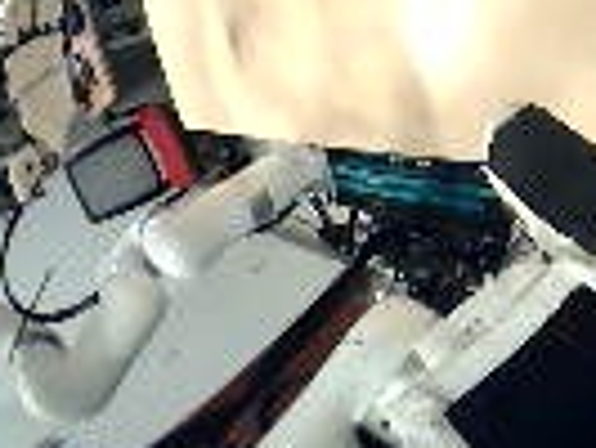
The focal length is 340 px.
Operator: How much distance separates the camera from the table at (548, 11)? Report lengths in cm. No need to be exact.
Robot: about 20 cm
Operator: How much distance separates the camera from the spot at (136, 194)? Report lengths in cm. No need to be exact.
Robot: about 187 cm
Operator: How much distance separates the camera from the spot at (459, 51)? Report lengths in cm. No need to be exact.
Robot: about 29 cm
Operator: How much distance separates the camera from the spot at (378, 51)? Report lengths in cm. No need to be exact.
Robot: about 36 cm
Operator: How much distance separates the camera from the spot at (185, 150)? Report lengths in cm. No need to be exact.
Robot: about 186 cm
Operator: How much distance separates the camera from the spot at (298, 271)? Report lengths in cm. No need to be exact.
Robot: about 221 cm
